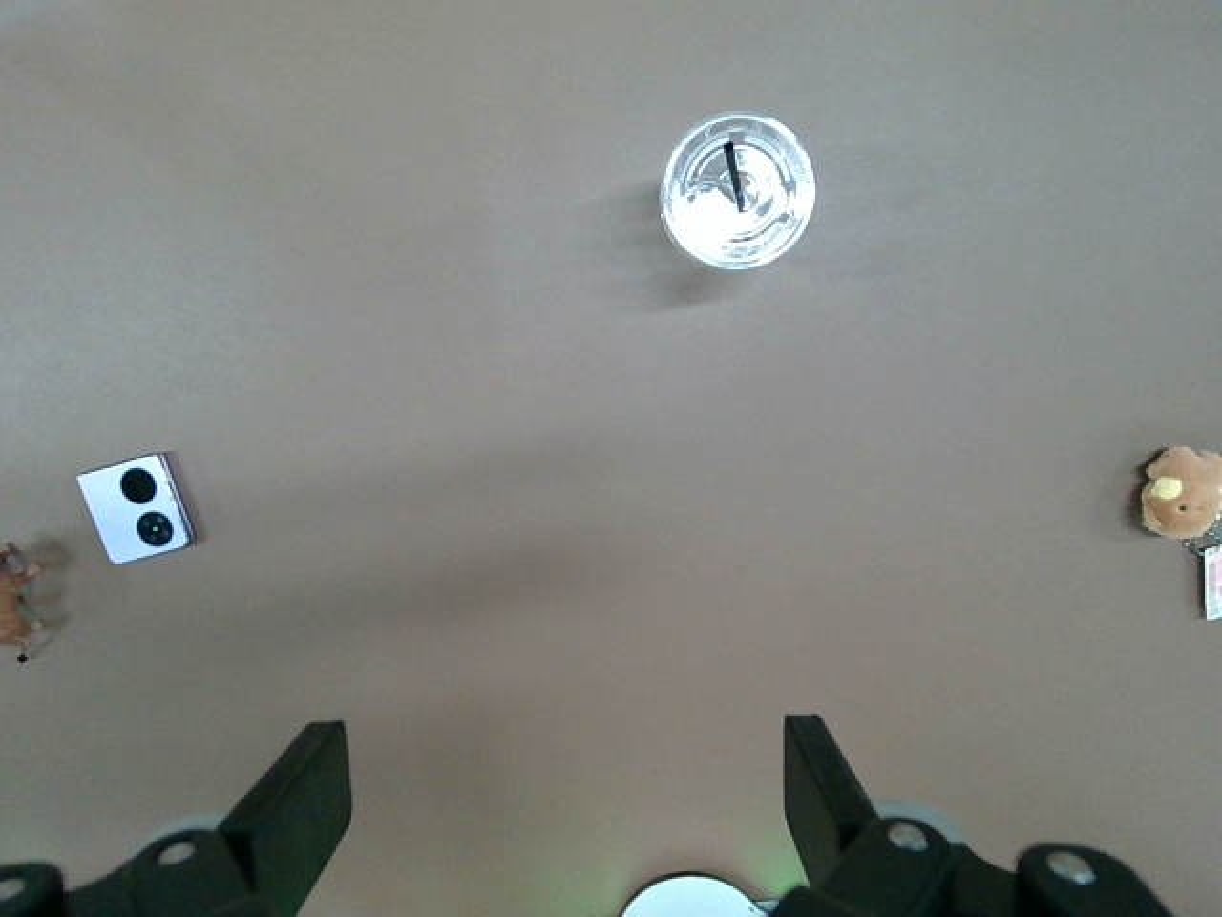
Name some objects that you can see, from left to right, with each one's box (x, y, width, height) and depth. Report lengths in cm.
- brown animal figurine: [0, 543, 44, 120]; 64.9 cm
- clear round plastic container: [661, 111, 154, 158]; 46.9 cm
- brown plush toy: [1142, 447, 80, 92]; 61.1 cm

